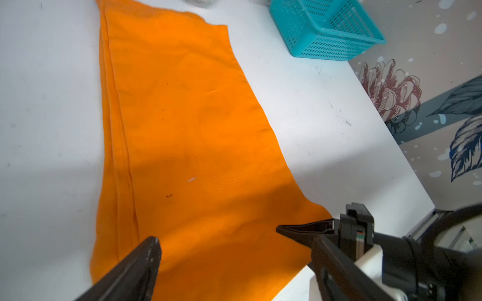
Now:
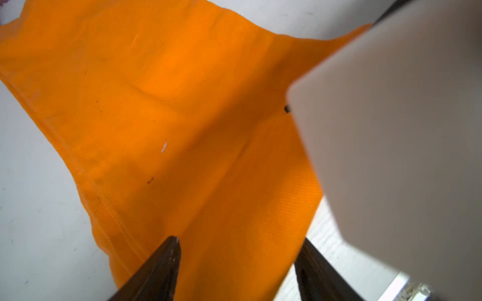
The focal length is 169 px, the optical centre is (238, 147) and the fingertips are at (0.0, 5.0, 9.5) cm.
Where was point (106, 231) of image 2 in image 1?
[120, 214]
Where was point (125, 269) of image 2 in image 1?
[118, 254]
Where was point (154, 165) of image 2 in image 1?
[177, 186]
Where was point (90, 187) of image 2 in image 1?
[124, 170]
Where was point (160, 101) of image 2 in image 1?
[206, 146]
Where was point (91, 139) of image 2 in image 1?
[145, 133]
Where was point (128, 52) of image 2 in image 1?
[203, 94]
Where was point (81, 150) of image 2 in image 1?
[134, 136]
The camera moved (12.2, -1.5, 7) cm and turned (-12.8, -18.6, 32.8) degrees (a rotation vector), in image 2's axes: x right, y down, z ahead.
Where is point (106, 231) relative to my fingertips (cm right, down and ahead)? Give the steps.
Same point in image 1: (120, 214)
Lens distortion: small
Corrected for the turn = (120, 214) rotated by (12.8, 18.6, -32.8) degrees = (225, 199)
Shift in x = 225 − 106 = 119 px
Pixels from centre = 225 − 238 = -13 px
Depth = (focal length × move right − pixels from centre × move ahead) ÷ shift = (169 × 12.2 − (-13) × 7) ÷ 119 = (2061.8 − (-91)) ÷ 119 = 2152.8 ÷ 119 = 18.1 cm
Right of the camera ≈ -14.2 cm
Down from the camera ≈ 8.5 cm
Offset = (right, down, depth) − fingertips = (-14.2, 8.5, 18.1) − (0.0, 5.0, 9.5) = (-14.2, 3.5, 8.6) cm
Would closing now pinch that exact spot? no
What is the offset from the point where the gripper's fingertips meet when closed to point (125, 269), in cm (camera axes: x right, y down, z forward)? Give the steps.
Same point in image 1: (118, 254)
Lens distortion: small
Corrected for the turn = (118, 254) rotated by (12.8, 18.6, -32.8) degrees = (242, 224)
Shift in x = 242 − 125 = 117 px
Pixels from centre = 242 − 238 = 4 px
Depth = (focal length × move right − pixels from centre × move ahead) ÷ shift = (169 × 12.2 − 4 × 7) ÷ 117 = (2061.8 − 28) ÷ 117 = 2033.8 ÷ 117 = 17.4 cm
Right of the camera ≈ -11.6 cm
Down from the camera ≈ 11.8 cm
Offset = (right, down, depth) − fingertips = (-11.6, 11.8, 17.4) − (0.0, 5.0, 9.5) = (-11.6, 6.8, 7.9) cm
Would closing now pinch that exact spot? no
